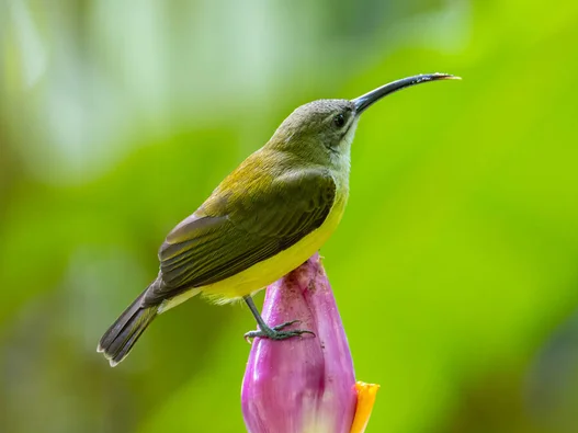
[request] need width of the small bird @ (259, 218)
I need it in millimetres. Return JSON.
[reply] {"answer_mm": 55}
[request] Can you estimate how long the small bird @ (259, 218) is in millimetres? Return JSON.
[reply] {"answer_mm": 142}
